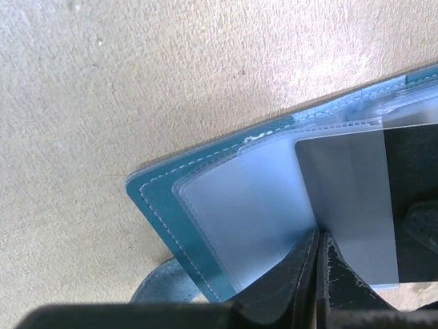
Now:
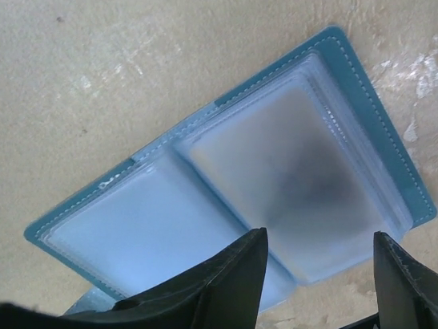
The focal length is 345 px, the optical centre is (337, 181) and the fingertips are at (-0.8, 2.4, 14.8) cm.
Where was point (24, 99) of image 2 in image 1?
[185, 9]
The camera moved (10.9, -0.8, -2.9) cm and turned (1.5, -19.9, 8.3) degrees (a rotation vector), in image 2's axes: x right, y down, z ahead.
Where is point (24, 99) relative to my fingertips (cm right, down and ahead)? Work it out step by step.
In image 1: (185, 9)
Lens distortion: small
With the camera's turn undone = (185, 9) rotated by (-1.5, 19.9, -8.3) degrees = (295, 48)
Parallax in x = 295 - 24 = 271 px
Pixels from centre = 295 - 337 = -42 px
Depth = (focal length × move right - pixels from centre × move ahead) / parallax = (345 × 10.9 - (-42) × (-2.9)) / 271 = (3760.5 - 121.8) / 271 = 3638.7 / 271 = 13.4 cm
Right of the camera = (x - centre x) × depth / focal length = (24 - 337) × 13.4 / 345 = -12.2 cm
Down from the camera = (y - centre y) × depth / focal length = (99 - 181) × 13.4 / 345 = -3.2 cm
Offset = (right, down, depth) - fingertips = (-12.2, -3.2, 13.4) - (-0.8, 2.4, 14.8) = (-11.4, -5.6, -1.4) cm
Between the fingers? no
